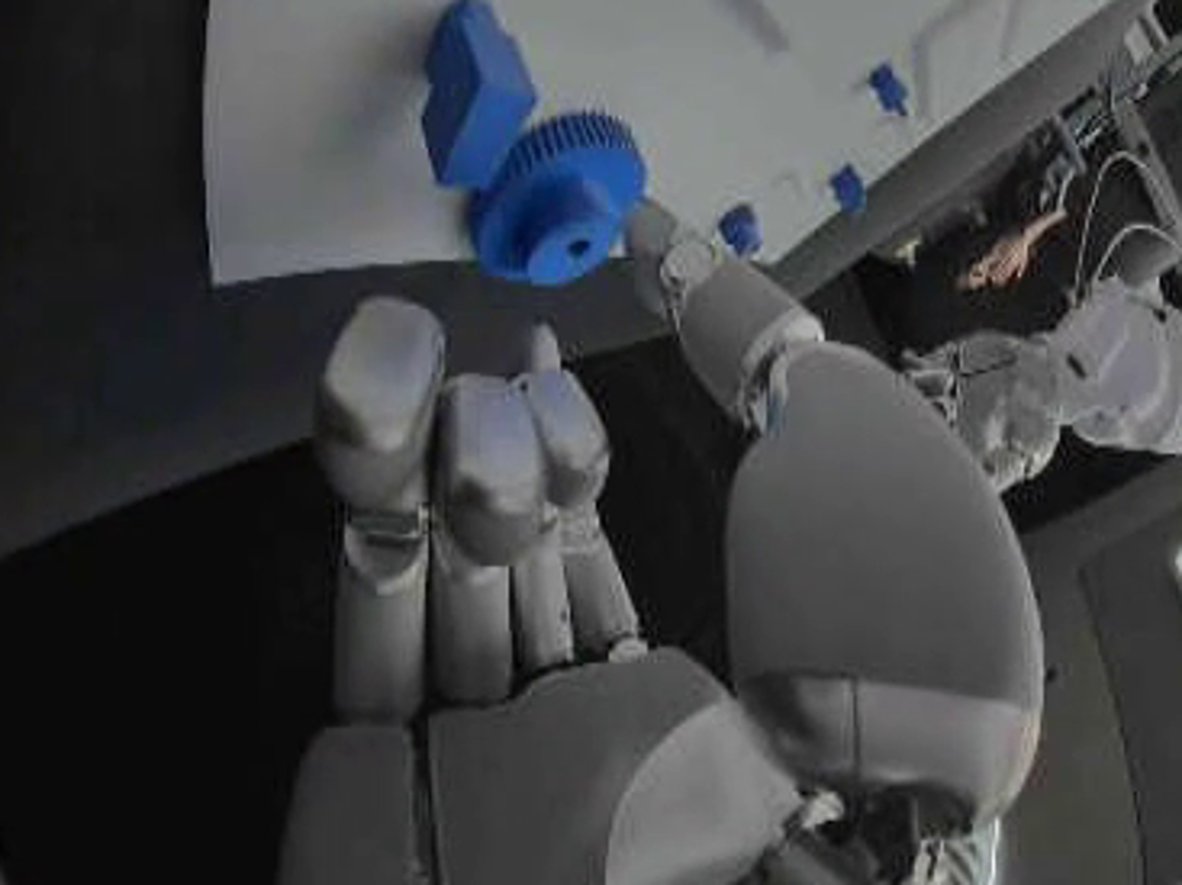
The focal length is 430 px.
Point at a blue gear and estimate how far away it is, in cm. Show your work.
Pixel: (565, 188)
Edge pixels: (502, 276), (620, 123)
Size in the image = √((620 - 502)² + (276 - 123)²) = 193 px
Physical size ≈ 5.6 cm
Depth = focal length × physical size / size in the image = 430 × 5.6 / 193 = 12.5 cm
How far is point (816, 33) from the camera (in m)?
0.116
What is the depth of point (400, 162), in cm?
9.5
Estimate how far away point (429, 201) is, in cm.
11.2
